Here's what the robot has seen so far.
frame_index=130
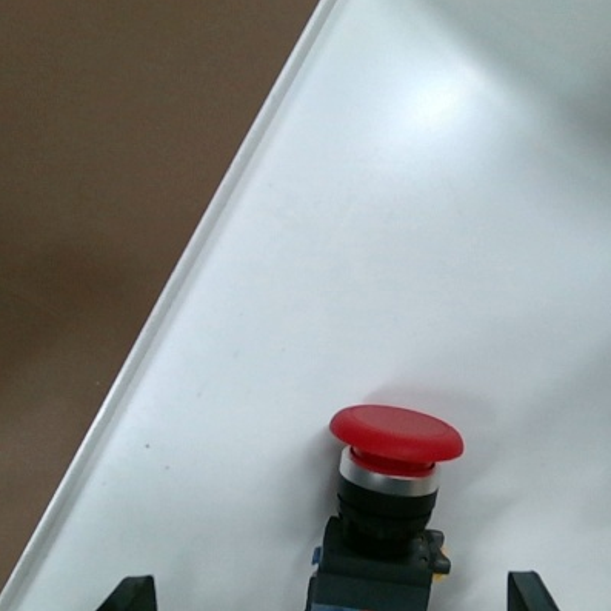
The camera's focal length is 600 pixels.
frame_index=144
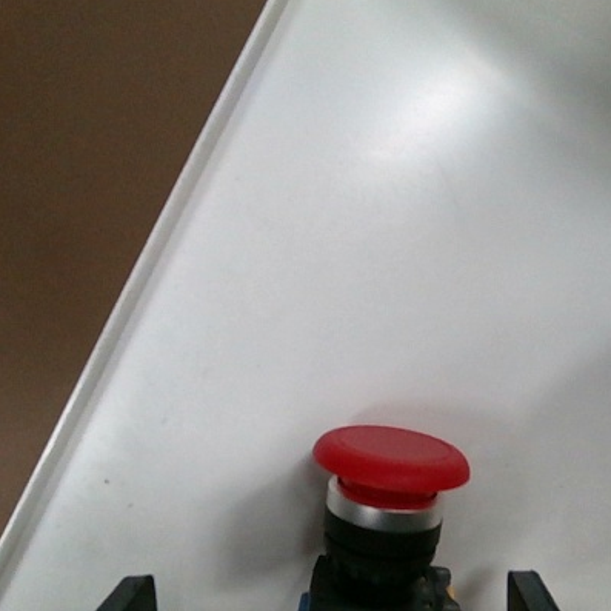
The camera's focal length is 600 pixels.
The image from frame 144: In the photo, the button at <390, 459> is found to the right of the gripper.
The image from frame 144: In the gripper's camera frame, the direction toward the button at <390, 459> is up.
